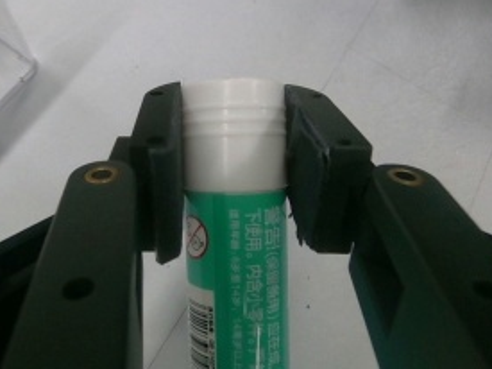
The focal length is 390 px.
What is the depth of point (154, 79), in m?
0.202
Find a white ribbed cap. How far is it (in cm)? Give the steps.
Position in the image: (233, 111)
Opposite edges: (185, 135), (283, 135)
Size in pixels = 283 − 185 = 98 px
Real size ≈ 2.3 cm
Depth = focal length × real size / size in pixels = 390 × 2.3 / 98 = 9.2 cm
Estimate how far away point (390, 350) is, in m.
0.066
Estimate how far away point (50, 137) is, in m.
0.186
